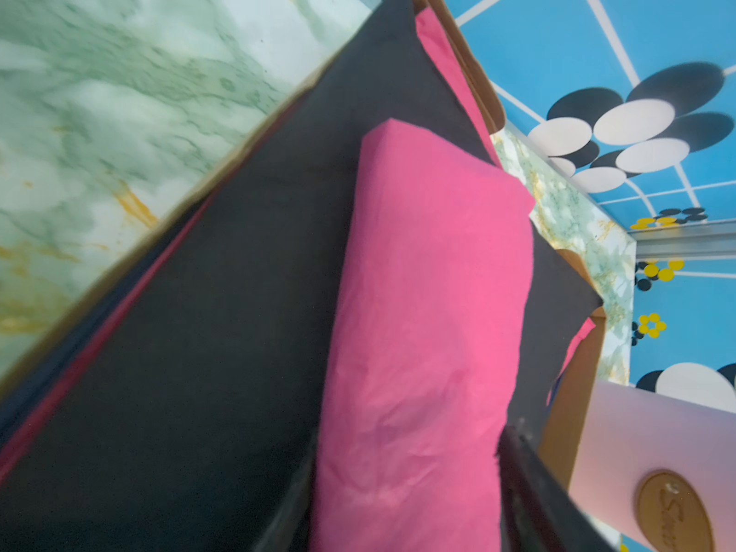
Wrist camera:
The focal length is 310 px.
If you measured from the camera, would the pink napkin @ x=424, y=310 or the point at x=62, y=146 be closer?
the pink napkin @ x=424, y=310

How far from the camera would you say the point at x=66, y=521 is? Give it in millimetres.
80 mm

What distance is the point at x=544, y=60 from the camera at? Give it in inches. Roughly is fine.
8 in

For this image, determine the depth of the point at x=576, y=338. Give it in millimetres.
178 mm

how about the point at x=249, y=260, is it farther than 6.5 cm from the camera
yes

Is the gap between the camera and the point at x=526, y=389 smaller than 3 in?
no

